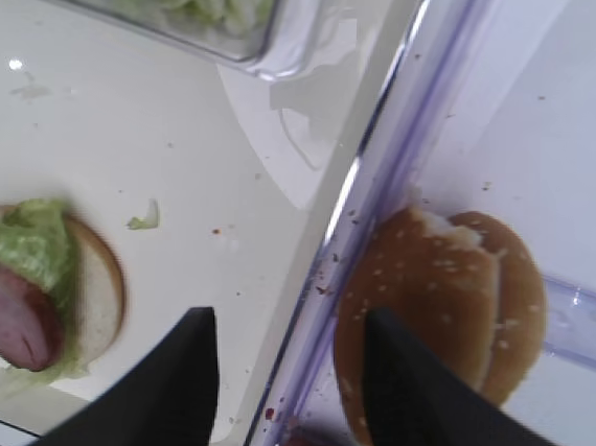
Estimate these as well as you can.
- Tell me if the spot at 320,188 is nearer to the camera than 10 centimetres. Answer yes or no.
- no
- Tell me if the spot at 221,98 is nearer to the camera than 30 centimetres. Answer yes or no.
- yes
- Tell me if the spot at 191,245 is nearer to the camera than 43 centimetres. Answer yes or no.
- yes
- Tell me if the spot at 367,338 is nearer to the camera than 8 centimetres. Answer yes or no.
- no
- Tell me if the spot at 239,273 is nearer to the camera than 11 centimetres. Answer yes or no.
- no
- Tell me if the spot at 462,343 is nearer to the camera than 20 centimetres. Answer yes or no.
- yes
